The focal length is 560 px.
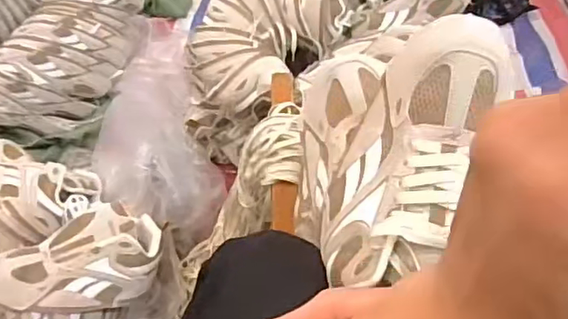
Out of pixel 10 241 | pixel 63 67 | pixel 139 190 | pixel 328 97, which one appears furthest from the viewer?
pixel 63 67

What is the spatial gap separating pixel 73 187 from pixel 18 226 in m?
0.097

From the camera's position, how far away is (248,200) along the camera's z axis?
791 mm

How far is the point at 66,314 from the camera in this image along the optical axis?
0.777m

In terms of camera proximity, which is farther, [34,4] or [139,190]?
[34,4]

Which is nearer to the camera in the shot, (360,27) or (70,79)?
(360,27)

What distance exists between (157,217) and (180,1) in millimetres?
690

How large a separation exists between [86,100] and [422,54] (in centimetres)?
90.2

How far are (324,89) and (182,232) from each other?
50.4cm

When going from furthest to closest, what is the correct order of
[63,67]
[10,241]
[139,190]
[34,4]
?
[34,4] → [63,67] → [139,190] → [10,241]

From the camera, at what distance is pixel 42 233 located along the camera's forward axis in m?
0.846

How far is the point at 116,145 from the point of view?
3.365ft

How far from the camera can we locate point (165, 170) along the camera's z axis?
0.952m

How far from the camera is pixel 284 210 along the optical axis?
0.700 metres

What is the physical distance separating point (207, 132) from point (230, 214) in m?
0.238

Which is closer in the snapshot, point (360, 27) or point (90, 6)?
point (360, 27)

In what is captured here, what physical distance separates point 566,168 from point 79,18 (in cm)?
116.5

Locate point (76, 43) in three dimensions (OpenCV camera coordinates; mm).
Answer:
(-424, -238, 1126)

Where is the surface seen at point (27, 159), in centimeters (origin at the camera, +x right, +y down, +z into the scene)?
(-41.3, 0.0, 89.6)

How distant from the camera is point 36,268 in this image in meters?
0.767

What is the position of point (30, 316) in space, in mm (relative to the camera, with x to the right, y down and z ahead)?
(-340, 210, 759)

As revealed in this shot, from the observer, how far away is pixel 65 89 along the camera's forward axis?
43.29 inches

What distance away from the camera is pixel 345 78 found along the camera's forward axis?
49.4 cm
